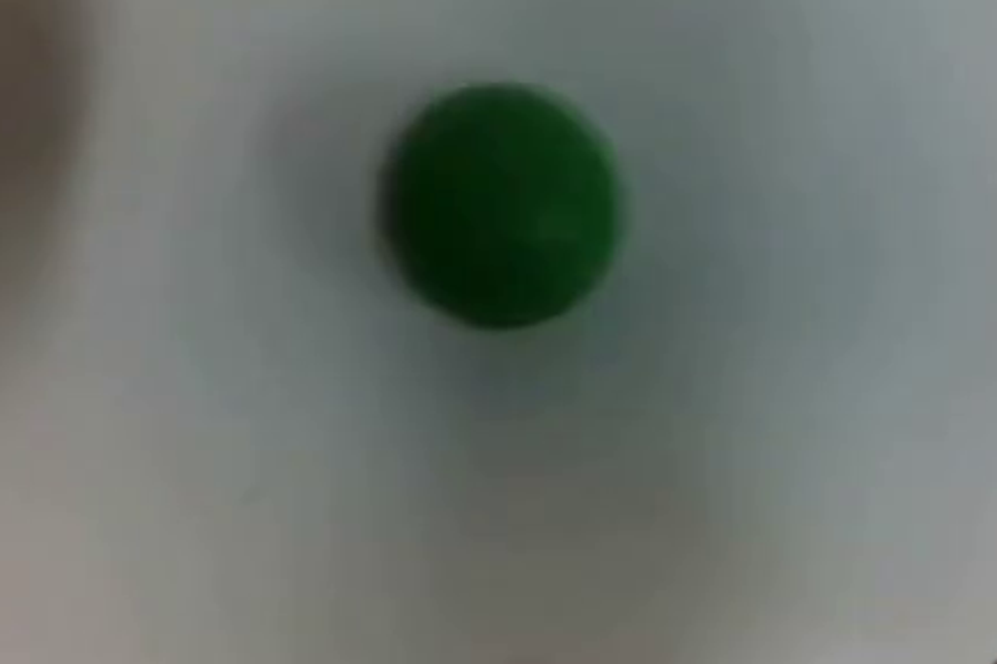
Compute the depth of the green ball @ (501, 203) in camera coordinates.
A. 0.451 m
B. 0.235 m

B. 0.235 m

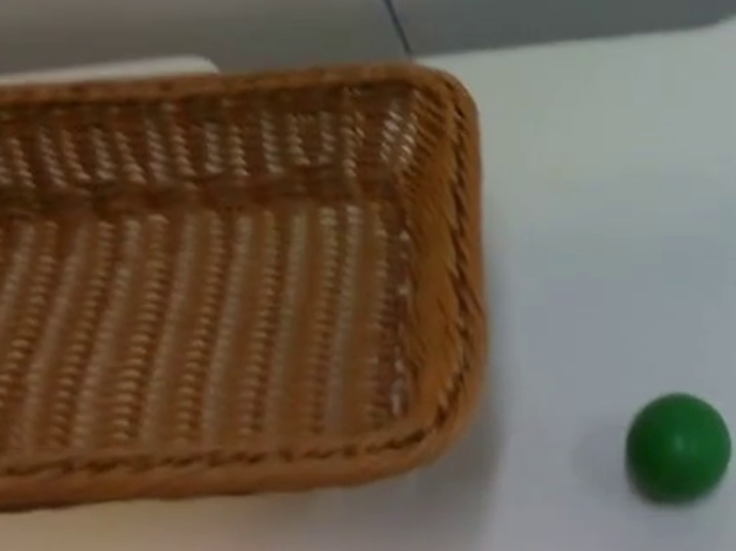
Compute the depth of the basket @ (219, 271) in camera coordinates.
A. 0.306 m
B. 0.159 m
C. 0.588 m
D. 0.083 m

C. 0.588 m

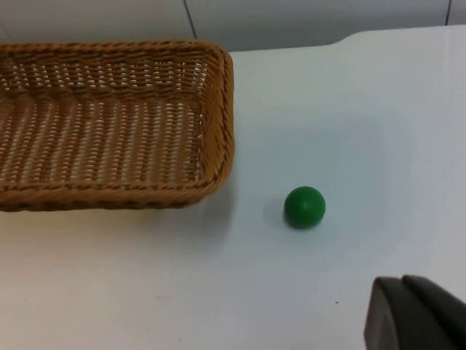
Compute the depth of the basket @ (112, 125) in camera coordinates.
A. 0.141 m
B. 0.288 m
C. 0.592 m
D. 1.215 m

C. 0.592 m

